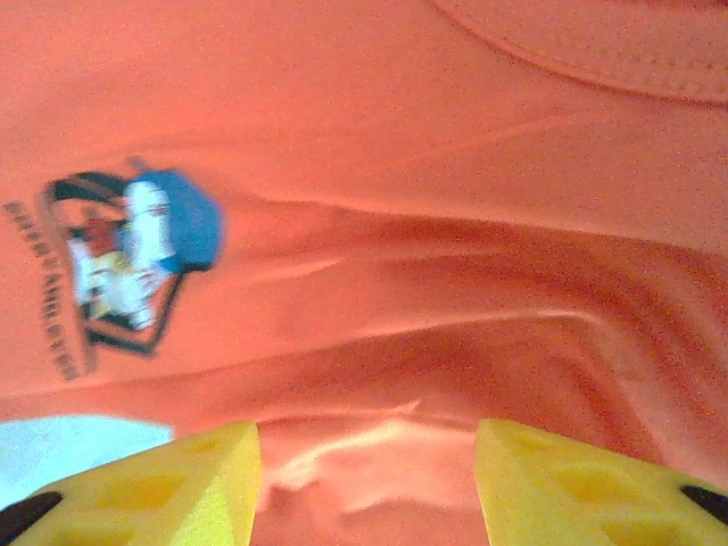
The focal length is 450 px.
The orange fabric at pixel column 476, row 224 appears at a camera distance of 104 mm.
The planar move that aligns the end effector with the orange fabric at pixel column 476, row 224 is 26 mm right and 37 mm up.
